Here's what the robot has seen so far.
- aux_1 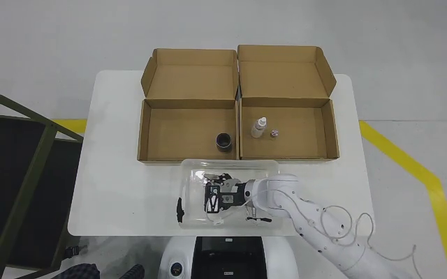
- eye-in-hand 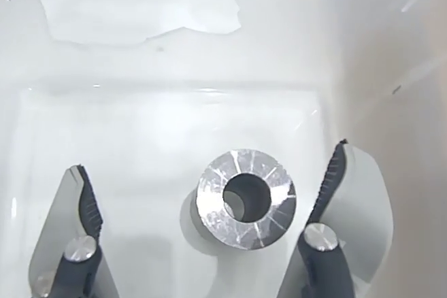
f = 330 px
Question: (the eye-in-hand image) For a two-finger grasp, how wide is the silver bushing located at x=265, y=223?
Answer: 1.5 inches

